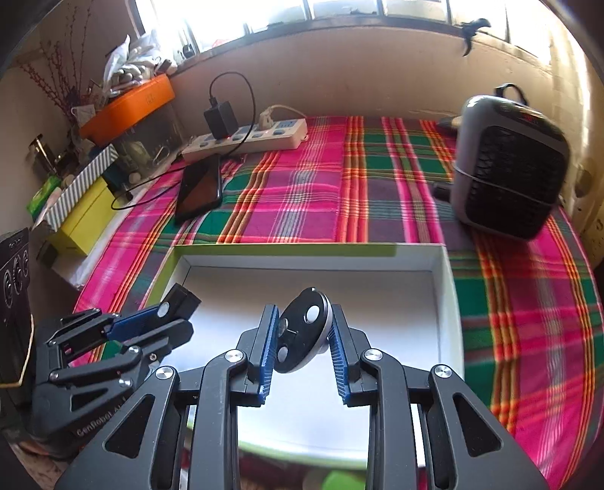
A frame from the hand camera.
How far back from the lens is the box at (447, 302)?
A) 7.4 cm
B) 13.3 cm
B)
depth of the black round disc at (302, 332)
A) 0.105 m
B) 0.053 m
A)
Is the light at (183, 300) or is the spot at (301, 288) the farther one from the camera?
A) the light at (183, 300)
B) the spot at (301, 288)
B)
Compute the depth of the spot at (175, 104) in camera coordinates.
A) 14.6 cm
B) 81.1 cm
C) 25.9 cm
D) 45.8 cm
D)
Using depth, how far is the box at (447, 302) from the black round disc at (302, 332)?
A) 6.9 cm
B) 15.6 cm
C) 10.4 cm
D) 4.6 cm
C)
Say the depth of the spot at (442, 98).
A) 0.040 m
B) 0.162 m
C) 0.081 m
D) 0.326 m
D)
